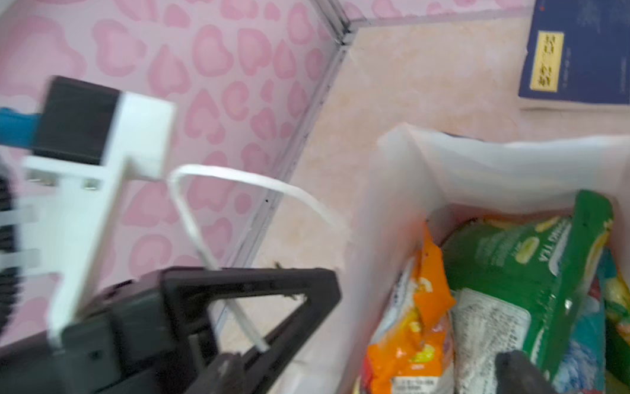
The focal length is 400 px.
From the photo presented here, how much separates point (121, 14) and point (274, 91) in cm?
26.4

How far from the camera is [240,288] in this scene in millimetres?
183

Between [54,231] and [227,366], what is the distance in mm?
112

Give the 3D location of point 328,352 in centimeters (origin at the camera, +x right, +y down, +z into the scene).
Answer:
(0.9, 7.3, 21.5)

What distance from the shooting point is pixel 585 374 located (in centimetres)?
22.1

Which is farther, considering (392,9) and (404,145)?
(392,9)

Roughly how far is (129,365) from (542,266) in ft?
0.660

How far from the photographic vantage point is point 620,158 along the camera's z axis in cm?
17.2

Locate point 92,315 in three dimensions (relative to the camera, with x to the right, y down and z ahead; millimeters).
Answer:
(-68, 34, 140)

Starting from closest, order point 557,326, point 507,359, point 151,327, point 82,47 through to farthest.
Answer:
point 507,359
point 151,327
point 557,326
point 82,47

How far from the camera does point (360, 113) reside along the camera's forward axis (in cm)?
62.0

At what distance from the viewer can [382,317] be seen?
23.6cm

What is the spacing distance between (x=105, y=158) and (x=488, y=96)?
0.481 m

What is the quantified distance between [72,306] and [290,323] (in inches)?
3.47

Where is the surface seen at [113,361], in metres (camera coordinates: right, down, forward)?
(-0.060, 0.046, 0.137)

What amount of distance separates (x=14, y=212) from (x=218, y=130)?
48.3 cm

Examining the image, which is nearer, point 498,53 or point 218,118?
point 498,53

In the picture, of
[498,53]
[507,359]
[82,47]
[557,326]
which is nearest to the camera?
[507,359]

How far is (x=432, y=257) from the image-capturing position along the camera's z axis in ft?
0.759

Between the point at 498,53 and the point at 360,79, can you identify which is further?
the point at 360,79

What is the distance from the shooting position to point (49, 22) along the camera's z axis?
1.488ft

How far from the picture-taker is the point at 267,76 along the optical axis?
0.688 meters

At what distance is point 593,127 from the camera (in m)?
0.418
